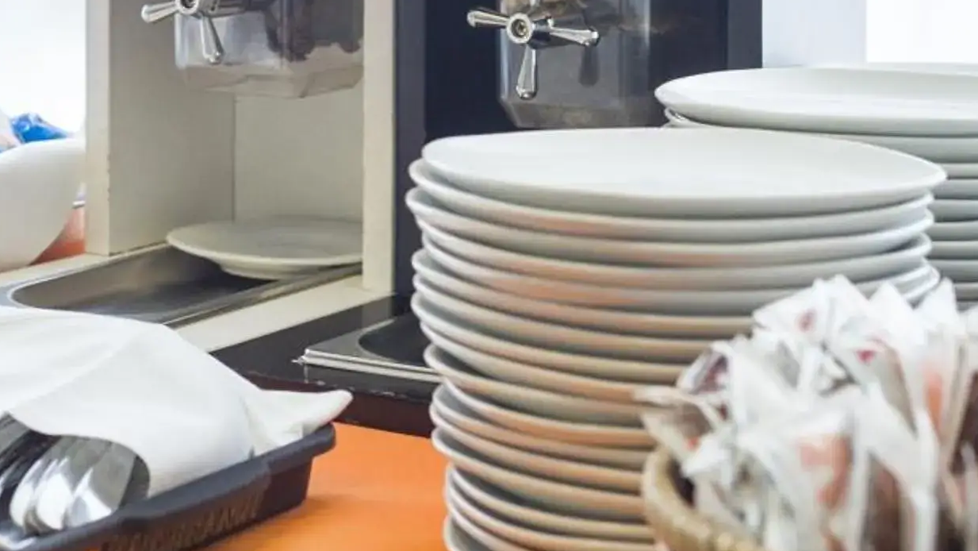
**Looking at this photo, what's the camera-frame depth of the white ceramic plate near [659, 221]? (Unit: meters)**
~1.31 meters

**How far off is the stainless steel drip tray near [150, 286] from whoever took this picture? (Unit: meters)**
~1.90 meters

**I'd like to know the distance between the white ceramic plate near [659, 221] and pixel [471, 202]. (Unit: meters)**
~0.08 meters

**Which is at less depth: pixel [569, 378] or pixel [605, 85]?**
pixel [569, 378]

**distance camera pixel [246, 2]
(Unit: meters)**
~1.82 meters

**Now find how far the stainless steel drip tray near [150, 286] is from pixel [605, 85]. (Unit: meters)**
~0.35 meters

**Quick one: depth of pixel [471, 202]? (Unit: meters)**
~1.35 meters

